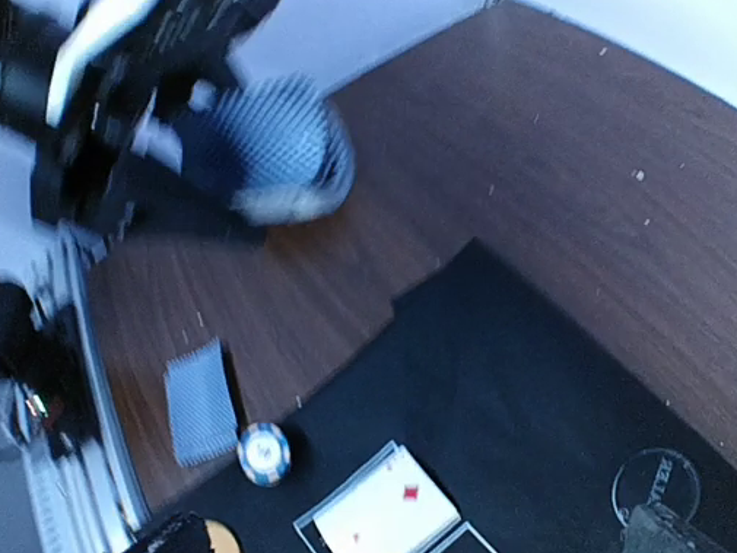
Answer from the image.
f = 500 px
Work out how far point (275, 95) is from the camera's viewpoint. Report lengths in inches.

~8in.

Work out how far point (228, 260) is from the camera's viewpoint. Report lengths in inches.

~19in.

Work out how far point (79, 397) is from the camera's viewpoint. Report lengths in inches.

~17in.

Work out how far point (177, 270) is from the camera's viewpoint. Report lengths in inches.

~20in.

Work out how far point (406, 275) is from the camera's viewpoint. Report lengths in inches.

~16in.

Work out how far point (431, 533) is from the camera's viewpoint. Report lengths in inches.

~12in.

